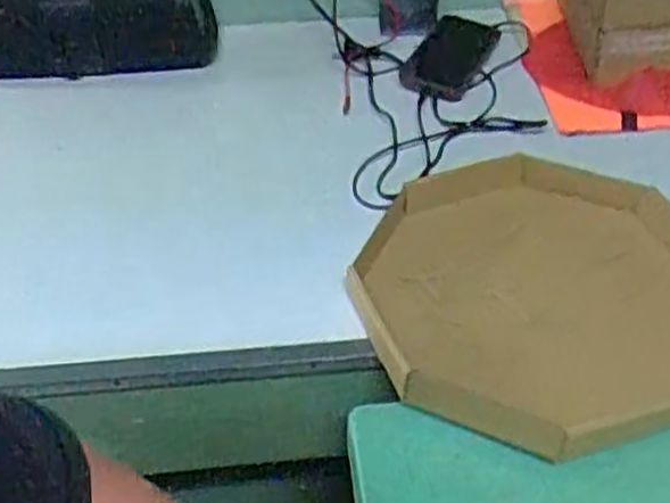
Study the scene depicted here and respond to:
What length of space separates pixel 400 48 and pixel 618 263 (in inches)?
16.67

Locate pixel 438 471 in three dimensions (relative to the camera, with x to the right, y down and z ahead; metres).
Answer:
(0.078, 0.165, 0.636)

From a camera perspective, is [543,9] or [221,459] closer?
[221,459]

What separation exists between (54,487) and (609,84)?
794 millimetres

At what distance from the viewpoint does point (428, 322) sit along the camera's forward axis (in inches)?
27.87

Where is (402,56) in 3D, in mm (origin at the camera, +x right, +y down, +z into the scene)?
(82, -238, 1031)

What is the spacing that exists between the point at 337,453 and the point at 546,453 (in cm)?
24.8

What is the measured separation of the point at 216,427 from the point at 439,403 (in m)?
0.227

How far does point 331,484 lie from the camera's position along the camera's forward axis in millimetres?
843

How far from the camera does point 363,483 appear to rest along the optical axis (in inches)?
24.45

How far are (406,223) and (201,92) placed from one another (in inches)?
15.00

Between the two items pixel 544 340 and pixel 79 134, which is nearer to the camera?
pixel 544 340

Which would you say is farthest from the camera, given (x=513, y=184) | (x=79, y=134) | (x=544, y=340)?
(x=79, y=134)

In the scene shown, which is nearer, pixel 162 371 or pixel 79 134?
pixel 162 371

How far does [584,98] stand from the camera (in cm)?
93.7

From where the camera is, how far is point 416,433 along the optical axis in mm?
649

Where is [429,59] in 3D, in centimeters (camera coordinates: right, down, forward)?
(10.8, -22.0, 96.9)

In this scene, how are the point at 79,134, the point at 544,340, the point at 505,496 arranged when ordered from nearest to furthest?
the point at 505,496 → the point at 544,340 → the point at 79,134

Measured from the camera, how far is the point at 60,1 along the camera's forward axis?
1101 millimetres

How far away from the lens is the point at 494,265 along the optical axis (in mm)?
751

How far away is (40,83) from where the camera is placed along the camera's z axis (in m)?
1.038

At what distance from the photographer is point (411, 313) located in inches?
28.01

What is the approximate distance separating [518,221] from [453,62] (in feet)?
0.874
